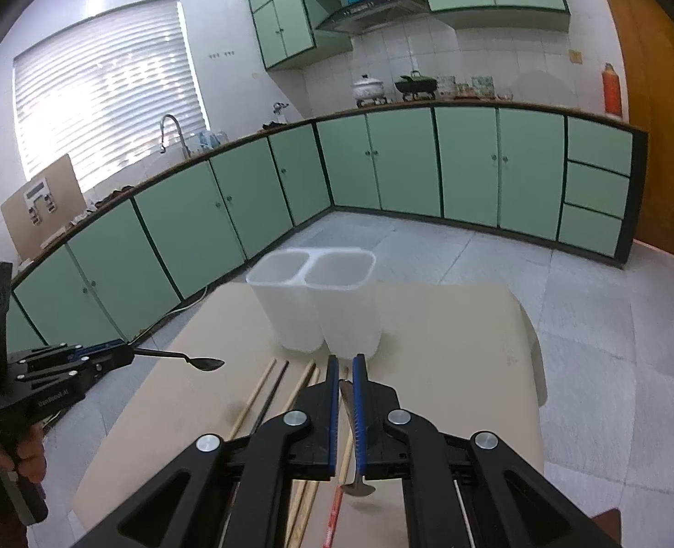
Report the depth value at pixel 512,139. Answer: around 43.0 inches
In terms of distance from the camera, by what margin does pixel 242,133 exceed pixel 415,336? Answer: around 65.4 inches
Pick the nearer of pixel 117,367 and pixel 185,411. Answer: pixel 117,367
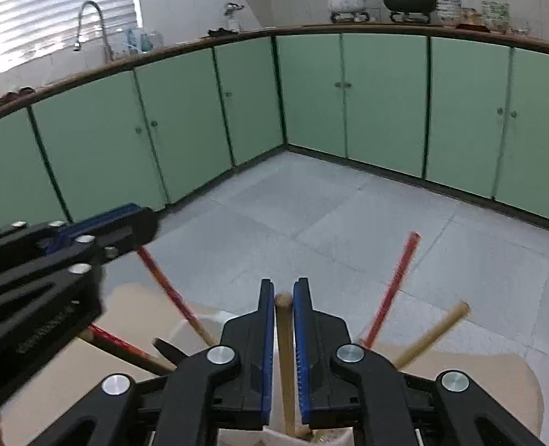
Report the depth value at pixel 41,346. Answer: around 2.9 inches
In terms of distance from the camera, by what margin does pixel 267,158 exceed pixel 215,111? Answer: around 16.6 inches
Pick the nearer of pixel 125,397 and pixel 213,292. Answer: pixel 125,397
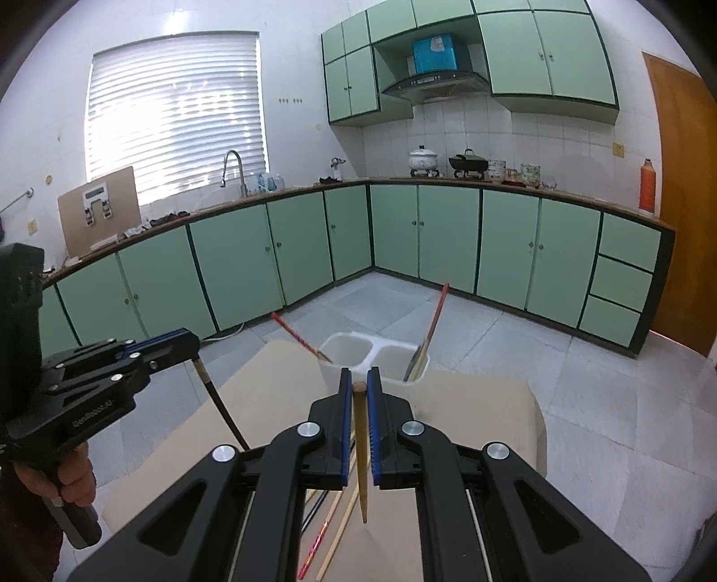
Report the depth value at the white two-compartment holder @ 374,347. Answer: around 14.9 inches
In terms of distance from the camera, by what margin does pixel 345,237 exceed pixel 518,349? Answer: around 30.6 inches
